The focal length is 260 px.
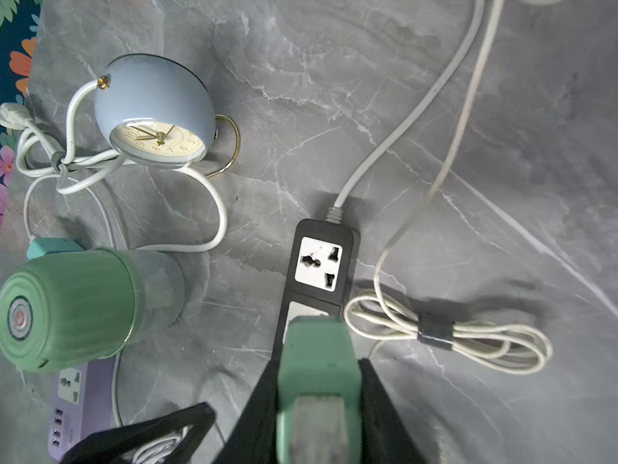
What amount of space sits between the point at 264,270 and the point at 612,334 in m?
0.26

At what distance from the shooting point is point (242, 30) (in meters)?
0.27

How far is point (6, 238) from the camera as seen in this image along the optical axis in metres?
0.39

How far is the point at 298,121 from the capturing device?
24.7cm

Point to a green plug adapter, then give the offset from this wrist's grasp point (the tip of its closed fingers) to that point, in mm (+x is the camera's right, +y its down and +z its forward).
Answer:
(317, 354), offset (1, -13, -14)

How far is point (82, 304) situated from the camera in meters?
0.19

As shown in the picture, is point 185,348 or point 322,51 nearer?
point 322,51

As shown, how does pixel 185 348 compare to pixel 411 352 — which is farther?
pixel 185 348

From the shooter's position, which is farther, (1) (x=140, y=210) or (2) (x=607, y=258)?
(1) (x=140, y=210)

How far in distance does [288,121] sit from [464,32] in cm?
15.9

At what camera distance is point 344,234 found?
7.96 inches

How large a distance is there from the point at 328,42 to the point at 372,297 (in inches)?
8.69

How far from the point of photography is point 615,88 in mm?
173

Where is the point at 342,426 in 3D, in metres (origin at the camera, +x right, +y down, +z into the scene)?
(0.009, 0.047, 0.069)

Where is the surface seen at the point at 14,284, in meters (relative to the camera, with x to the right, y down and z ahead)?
(-0.211, 0.035, 0.189)

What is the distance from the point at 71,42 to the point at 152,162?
29.6cm

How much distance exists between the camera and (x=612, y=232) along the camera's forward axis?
6.77 inches

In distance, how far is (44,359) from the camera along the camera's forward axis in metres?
0.18
